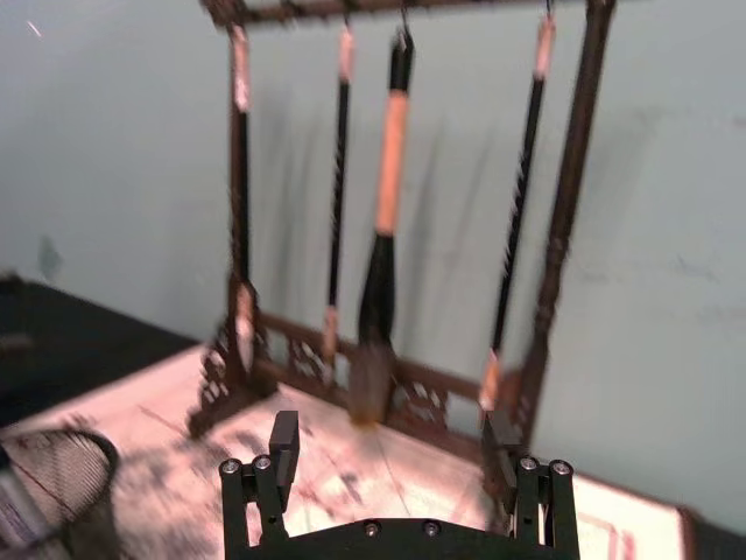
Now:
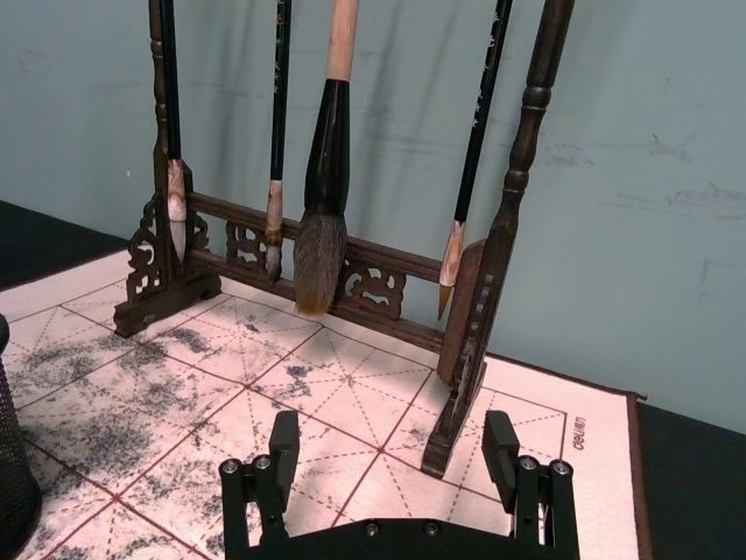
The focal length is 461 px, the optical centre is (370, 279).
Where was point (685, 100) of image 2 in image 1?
[705, 227]
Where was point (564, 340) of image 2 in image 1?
[610, 449]
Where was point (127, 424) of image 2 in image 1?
[197, 529]
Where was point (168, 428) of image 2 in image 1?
hidden
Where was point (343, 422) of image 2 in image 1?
hidden
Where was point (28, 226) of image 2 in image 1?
[113, 327]
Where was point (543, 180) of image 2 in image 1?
[577, 296]
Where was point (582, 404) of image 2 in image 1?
[630, 516]
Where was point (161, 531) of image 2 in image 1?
out of view
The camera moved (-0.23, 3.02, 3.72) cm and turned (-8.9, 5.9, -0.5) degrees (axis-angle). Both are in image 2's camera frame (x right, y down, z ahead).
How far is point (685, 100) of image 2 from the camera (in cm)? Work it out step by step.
Same point in image 1: (705, 227)
Lens distortion: small
With the camera's turn undone = (705, 227) rotated by (8.9, -5.9, 0.5) degrees = (646, 161)
Shift in y = 161 - 100 = 61 px
Pixels from centre = 161 - 279 = -118 px
Depth = (focal length * move down - pixels from centre * move ahead) / shift = (461 * 3.02 - (-118) * 3.72) / 61 = (1392.22 - (-438.96)) / 61 = 1831.18 / 61 = 30.0 cm
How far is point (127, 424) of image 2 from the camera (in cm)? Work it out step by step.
Same point in image 1: (197, 529)
Lens distortion: small
With the camera's turn undone = (197, 529) rotated by (8.9, -5.9, 0.5) degrees = (153, 450)
Shift in x = 153 - 127 = 26 px
Pixels from centre = 153 - 370 = -217 px
Depth = (focal length * move right - pixels from centre * move ahead) / shift = (461 * (-0.23) - (-217) * 3.72) / 26 = (-106.03 - (-807.24)) / 26 = 701.21 / 26 = 27.0 cm
